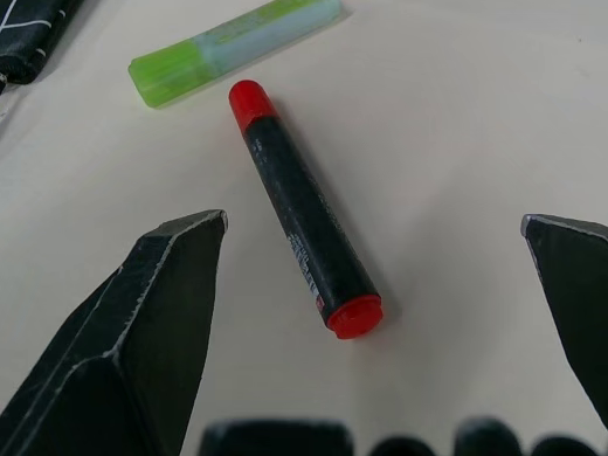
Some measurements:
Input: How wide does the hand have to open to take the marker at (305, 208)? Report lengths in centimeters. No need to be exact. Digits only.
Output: 2
